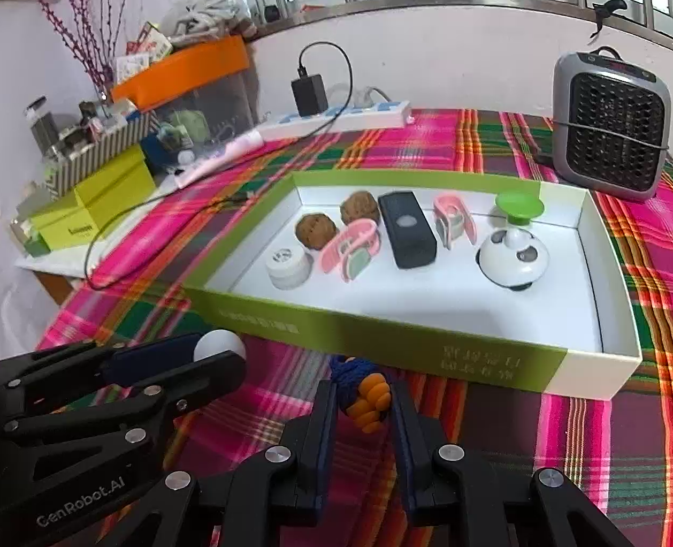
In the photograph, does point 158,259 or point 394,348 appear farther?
point 158,259

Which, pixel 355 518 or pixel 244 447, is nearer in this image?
pixel 355 518

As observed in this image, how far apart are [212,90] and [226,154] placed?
0.192 metres

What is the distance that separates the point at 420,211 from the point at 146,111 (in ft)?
1.898

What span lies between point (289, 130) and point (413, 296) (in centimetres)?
40.1

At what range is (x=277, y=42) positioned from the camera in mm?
540

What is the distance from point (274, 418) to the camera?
0.146 metres

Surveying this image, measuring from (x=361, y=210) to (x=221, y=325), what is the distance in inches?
4.75

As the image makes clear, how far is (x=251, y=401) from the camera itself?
156 mm

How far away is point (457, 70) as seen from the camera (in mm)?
470

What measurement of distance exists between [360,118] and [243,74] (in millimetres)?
364

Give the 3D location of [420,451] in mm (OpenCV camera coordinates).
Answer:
(21, 45, 72)

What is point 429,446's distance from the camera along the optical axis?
7.7 cm

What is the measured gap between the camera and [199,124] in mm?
523

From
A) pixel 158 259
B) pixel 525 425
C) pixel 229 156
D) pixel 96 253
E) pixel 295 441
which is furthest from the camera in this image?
pixel 229 156

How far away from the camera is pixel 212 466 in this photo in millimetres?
131

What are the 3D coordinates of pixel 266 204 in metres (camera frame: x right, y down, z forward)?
(-0.054, -0.054, 0.249)

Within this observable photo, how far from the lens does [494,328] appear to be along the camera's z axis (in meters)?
0.155

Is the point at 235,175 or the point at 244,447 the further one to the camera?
the point at 235,175

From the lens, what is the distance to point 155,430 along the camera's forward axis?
8.5 centimetres

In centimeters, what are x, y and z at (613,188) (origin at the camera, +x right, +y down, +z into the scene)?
(24.7, -8.6, 21.3)

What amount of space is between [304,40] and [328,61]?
0.224ft

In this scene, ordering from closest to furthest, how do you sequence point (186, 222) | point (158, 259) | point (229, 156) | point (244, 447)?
point (244, 447)
point (158, 259)
point (186, 222)
point (229, 156)
